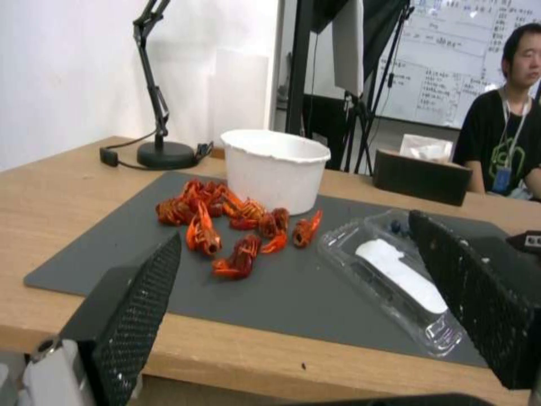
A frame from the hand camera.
Give me the range from the camera to pixel (473, 17). I need it in cm. Reply in plain English.

The depth at pixel (473, 17) is 223.4 centimetres.

Say which is more distant from the camera: pixel (491, 177) or pixel (351, 198). Reply in plain English.

Comparing pixel (351, 198) and pixel (491, 177), the more distant object is pixel (491, 177).

Could you estimate how much farther pixel (288, 150) is from the camera than pixel (324, 286)? I need it in cm. Reply in plain English.

In this image, pixel (288, 150) is behind pixel (324, 286) by roughly 30.4 centimetres.

What is the distance between the camera and pixel (12, 195)? I need it in cm. Reply in plain English.

The camera is separated from pixel (12, 195) by 46.6 centimetres.

